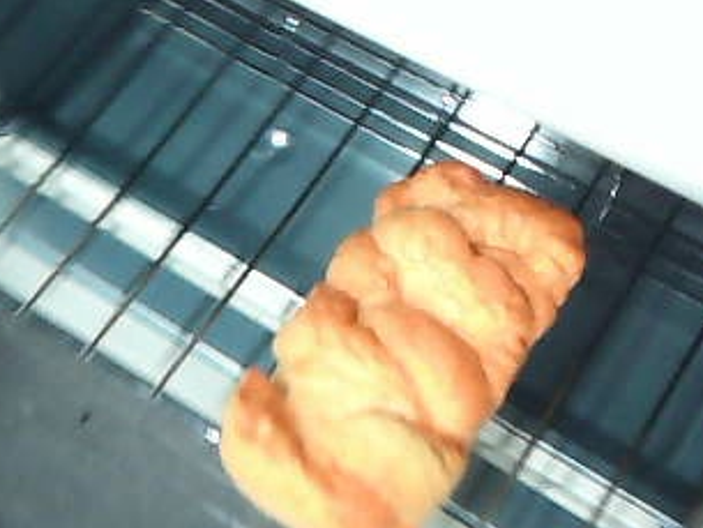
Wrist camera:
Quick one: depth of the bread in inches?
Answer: 9.2
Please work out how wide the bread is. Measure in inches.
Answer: 2.0
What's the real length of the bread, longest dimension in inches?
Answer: 3.8
